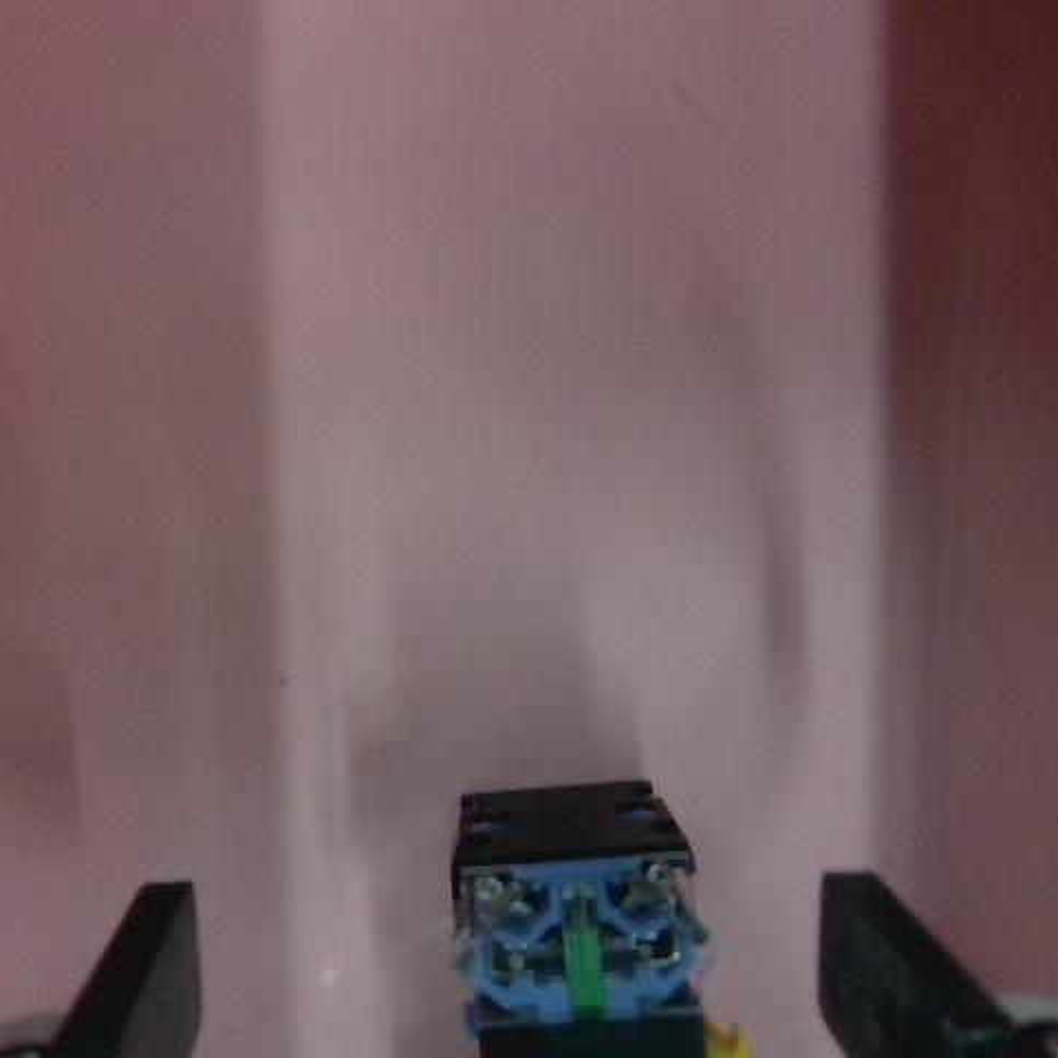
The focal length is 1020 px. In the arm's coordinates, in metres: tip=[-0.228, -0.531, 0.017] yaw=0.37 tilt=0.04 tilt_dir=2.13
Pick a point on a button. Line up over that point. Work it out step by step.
Button: at (574, 926)
Going straight down, the gripper lands at: (502, 901)
Gap right in the picture: about 0.009 m
Gap up in the picture: about 0.004 m
Picture right, in the arm's axes = (cos(yaw), sin(yaw)) = (cos(0.37), sin(0.37)) = (0.932, 0.362)
Picture up, in the arm's axes = (-sin(yaw), cos(yaw)) = (-0.362, 0.932)
Move = gap right * picture right + gap up * picture up = 0.009 * (0.932, 0.362) + 0.004 * (-0.362, 0.932) = (0.007, 0.007) m
New position = tip + move = (-0.228, -0.531) + (0.007, 0.007) = (-0.221, -0.524) m
Distance to move = sqrt(0.007^2 + 0.007^2) = 0.010 m
Lined up to begin with (within 0.02 m)? 0.010 < 0.02, so yes
